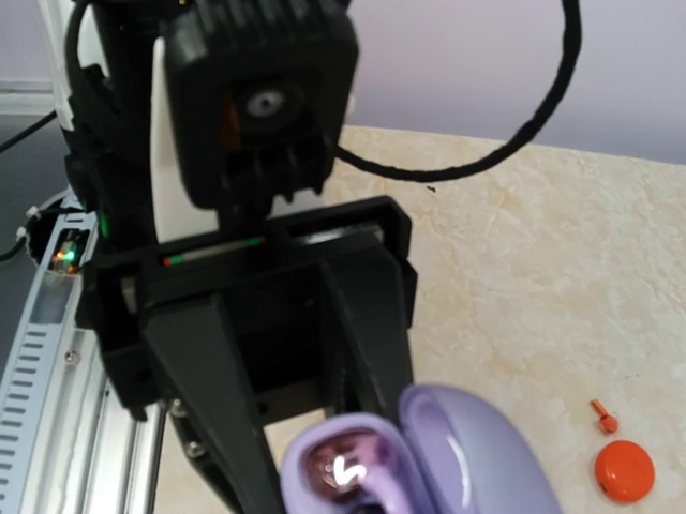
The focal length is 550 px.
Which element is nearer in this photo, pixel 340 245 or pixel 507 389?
pixel 340 245

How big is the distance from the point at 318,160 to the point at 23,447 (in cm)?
36.1

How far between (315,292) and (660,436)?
1.334 ft

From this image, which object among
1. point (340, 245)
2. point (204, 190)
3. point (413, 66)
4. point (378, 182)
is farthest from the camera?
point (413, 66)

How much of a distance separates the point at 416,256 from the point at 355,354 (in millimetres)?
373

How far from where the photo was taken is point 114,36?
173 millimetres

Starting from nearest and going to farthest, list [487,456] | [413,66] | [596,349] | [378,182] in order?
[487,456] → [596,349] → [378,182] → [413,66]

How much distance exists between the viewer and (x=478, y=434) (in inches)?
3.51

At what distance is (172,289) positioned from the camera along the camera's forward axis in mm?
136

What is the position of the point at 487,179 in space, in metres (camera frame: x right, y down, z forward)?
(0.160, -0.083, 0.571)

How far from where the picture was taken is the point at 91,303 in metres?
0.14

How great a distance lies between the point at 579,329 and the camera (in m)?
0.47

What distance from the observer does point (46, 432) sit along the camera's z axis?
0.36 m

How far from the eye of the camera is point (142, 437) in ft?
1.22

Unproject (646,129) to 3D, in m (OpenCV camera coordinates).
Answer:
(0.411, -0.171, 0.660)

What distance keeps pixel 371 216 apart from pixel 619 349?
388 millimetres

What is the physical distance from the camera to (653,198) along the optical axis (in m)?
0.59

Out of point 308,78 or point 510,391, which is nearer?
point 308,78

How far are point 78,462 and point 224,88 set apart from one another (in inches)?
13.96

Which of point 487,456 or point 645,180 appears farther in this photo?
point 645,180

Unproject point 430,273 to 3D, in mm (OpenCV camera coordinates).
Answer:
(83, 15, 487)

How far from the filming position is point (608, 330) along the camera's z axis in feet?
1.54

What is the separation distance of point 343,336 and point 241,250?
38 millimetres
